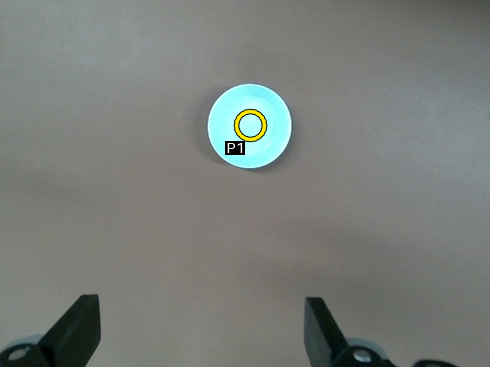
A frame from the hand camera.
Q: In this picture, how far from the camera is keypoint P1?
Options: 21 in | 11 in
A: 21 in
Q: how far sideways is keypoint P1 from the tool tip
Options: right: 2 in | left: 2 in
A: right: 2 in
